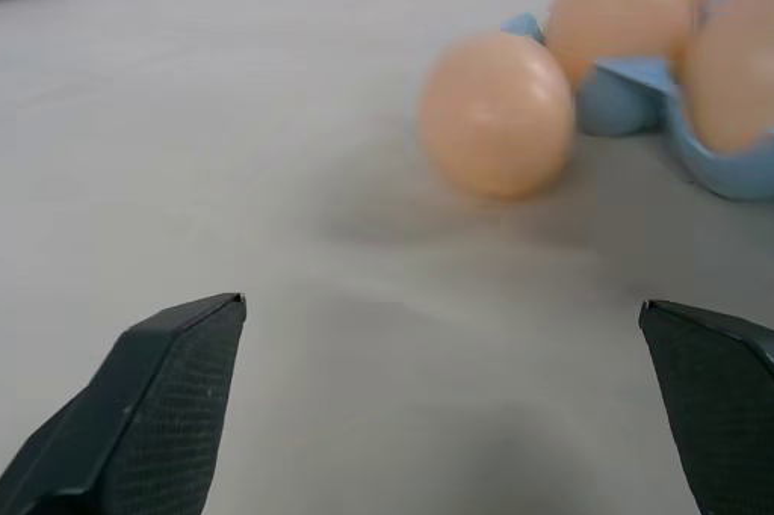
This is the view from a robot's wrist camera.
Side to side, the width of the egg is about 38 millimetres.
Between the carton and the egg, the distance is 63 millimetres.
